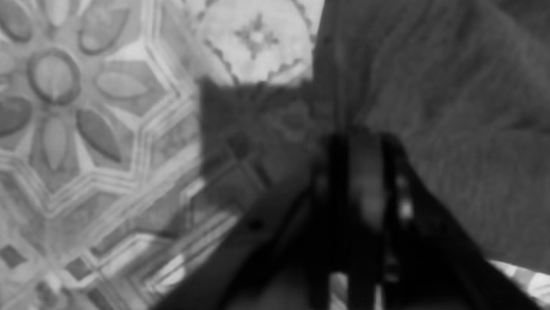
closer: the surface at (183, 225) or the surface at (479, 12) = surface at (479, 12)
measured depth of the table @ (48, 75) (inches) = 6.0
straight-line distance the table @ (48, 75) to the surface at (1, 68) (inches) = 0.6
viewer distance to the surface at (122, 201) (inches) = 6.1
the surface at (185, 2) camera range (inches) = 5.5
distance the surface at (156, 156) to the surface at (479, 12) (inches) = 4.2
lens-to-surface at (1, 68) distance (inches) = 6.2
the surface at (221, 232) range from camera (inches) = 5.8
